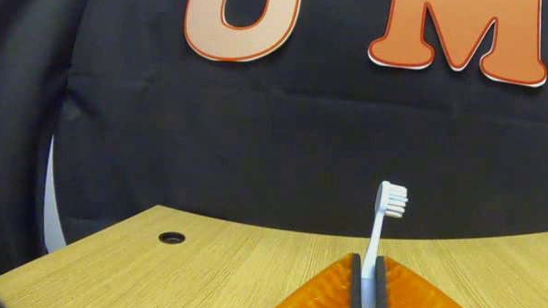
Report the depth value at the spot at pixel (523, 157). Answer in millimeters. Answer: ~467 millimeters
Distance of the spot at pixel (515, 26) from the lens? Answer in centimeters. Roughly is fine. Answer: ~39 centimeters
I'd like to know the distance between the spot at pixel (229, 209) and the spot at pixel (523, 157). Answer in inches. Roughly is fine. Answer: ~27 inches
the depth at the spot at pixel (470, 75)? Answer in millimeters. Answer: ~460 millimeters
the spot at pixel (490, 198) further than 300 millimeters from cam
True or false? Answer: true
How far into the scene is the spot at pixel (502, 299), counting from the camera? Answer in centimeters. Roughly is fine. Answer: ~31 centimeters
